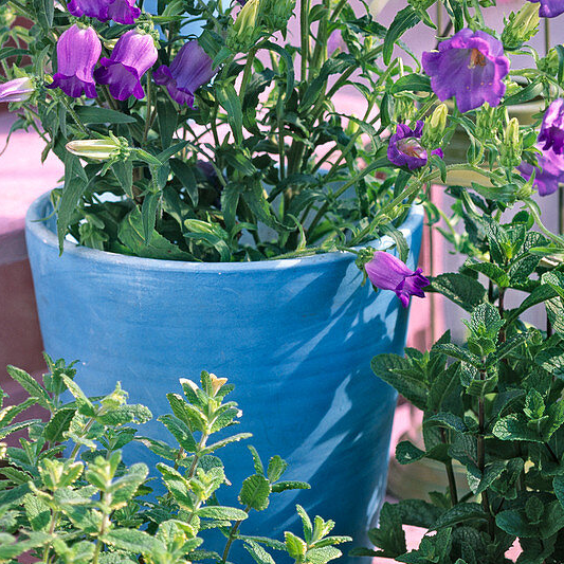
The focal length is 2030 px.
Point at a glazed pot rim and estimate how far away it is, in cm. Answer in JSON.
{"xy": [206, 267], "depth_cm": 125.4}
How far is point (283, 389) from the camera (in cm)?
128.0
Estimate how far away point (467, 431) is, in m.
1.249
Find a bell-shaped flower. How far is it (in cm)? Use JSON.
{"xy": [469, 69], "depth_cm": 117.1}
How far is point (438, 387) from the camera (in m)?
1.275
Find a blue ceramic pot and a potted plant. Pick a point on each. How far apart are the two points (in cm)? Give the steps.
Blue ceramic pot: pixel (250, 346), depth ~ 126.8 cm
Potted plant: pixel (226, 50), depth ~ 121.5 cm
Difference in the image plane ~ 18.4 cm
Depth difference = 126.8 - 121.5 = 5.3 cm
Distance = sqrt(difference in the image plane**2 + depth difference**2) = sqrt(18.4**2 + 5.3**2) = 19.1 cm
